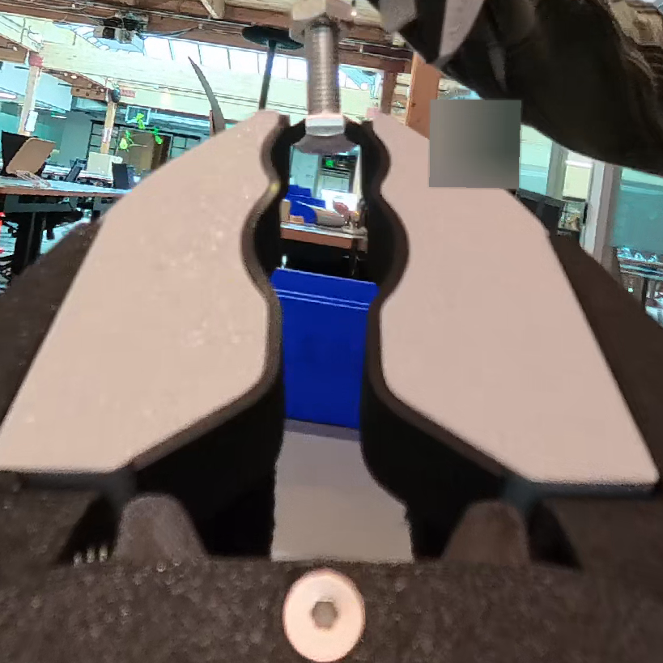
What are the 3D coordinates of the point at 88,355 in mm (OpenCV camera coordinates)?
(-27, 2, 77)

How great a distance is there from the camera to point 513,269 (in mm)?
89

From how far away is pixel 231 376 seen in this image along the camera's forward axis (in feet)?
0.25

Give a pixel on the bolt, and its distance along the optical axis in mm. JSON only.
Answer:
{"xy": [321, 71], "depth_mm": 131}

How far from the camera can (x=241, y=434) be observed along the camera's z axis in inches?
2.93

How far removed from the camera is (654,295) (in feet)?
13.19

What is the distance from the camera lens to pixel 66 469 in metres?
0.07

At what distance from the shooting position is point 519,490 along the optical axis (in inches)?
2.71

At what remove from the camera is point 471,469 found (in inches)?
2.80

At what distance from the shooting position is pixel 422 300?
0.09 metres
